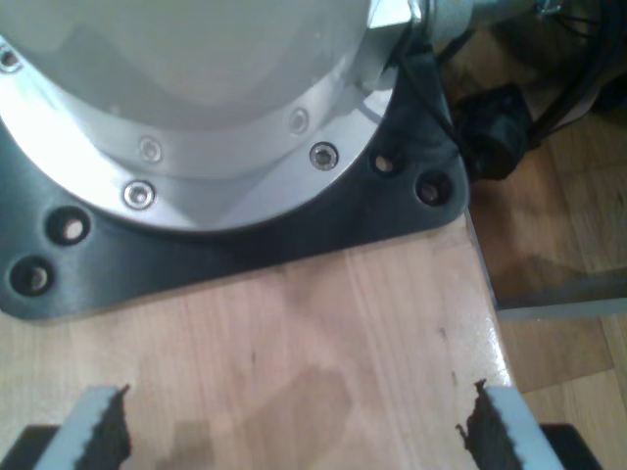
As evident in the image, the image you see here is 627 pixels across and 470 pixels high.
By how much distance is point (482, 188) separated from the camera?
0.926 metres

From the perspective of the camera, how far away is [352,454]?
18.1 centimetres

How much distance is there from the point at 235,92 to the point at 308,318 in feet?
0.348

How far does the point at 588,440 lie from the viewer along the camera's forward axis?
2.901 ft

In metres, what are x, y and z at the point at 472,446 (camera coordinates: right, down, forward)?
(0.034, 0.044, 0.129)

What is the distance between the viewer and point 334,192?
0.576 ft

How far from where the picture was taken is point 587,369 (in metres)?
0.901

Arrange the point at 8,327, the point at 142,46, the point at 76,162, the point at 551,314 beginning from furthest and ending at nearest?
the point at 551,314 → the point at 8,327 → the point at 76,162 → the point at 142,46

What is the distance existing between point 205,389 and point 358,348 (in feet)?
0.157

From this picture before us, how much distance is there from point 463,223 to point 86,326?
0.396 feet

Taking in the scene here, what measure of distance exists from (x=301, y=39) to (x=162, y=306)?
117mm

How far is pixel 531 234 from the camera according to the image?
925 millimetres

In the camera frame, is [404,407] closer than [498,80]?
Yes

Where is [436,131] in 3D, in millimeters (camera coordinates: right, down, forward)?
(39, -35, 193)

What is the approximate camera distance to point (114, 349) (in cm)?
17.6

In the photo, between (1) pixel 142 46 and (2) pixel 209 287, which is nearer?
(1) pixel 142 46

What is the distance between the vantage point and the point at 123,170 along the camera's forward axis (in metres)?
0.129

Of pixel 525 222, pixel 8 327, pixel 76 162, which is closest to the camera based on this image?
pixel 76 162

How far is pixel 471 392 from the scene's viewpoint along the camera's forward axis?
7.38 inches

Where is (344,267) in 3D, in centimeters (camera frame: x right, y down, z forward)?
(0.9, 0.9, 18.9)

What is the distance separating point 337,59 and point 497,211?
0.873 meters

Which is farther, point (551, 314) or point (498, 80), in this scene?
point (498, 80)

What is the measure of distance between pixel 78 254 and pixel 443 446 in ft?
0.403
